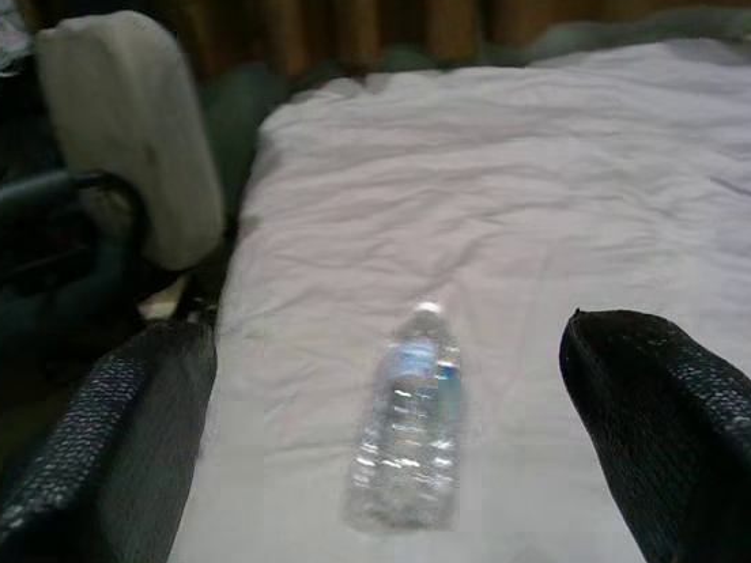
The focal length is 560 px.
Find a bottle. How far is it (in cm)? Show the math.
Position in the image: (411, 422)
Opposite edges: (369, 412), (461, 425)
Apparent span = √((461 − 369)² + (425 − 412)²) = 93 px
Real span ≈ 7.3 cm
Depth = focal length × real span / apparent span = 560 × 7.3 / 93 = 44.0 cm
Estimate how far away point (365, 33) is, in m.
0.95
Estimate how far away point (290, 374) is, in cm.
50.0
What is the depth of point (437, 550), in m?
0.36
